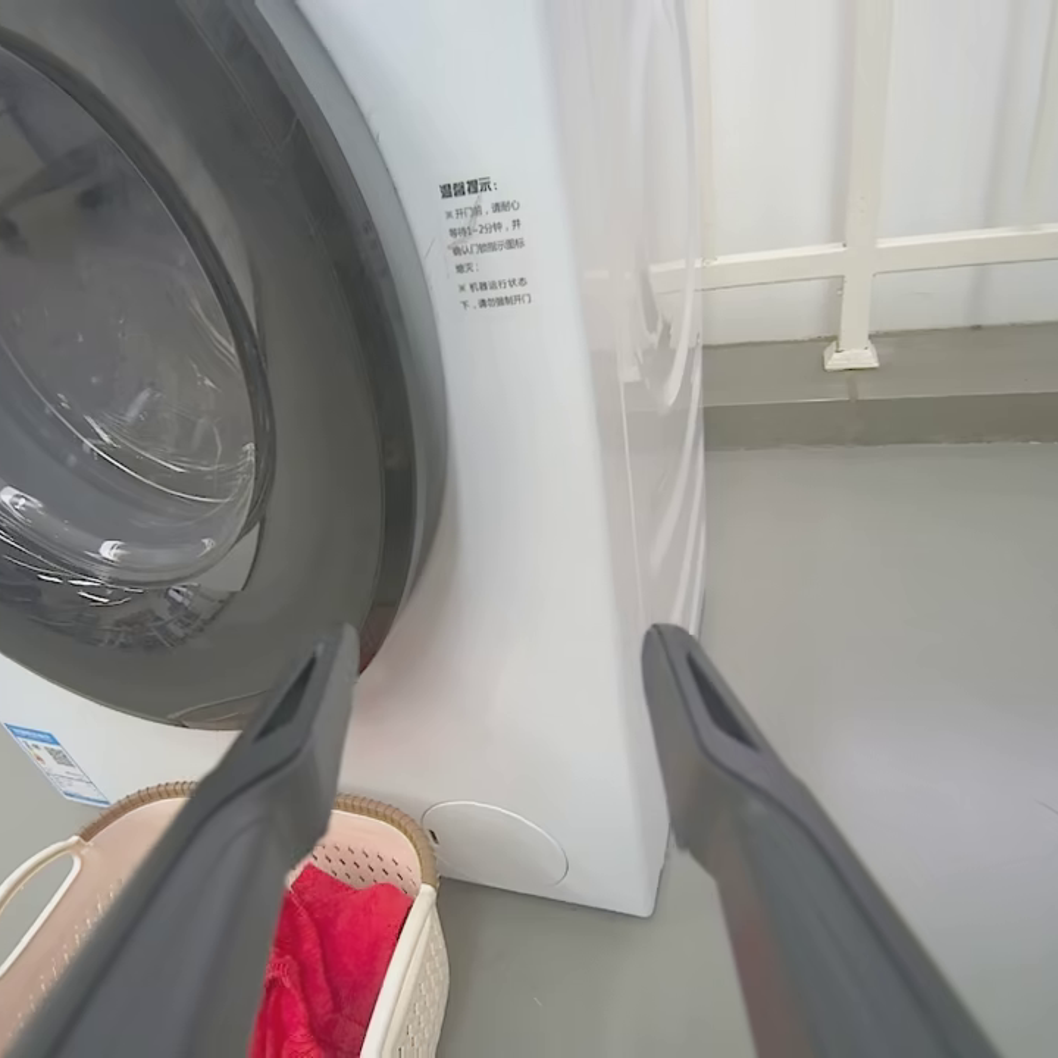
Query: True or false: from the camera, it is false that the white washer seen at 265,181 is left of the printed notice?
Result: false
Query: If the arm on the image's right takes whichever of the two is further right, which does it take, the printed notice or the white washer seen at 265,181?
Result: the printed notice
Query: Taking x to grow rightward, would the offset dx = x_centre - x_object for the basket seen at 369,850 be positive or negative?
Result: positive
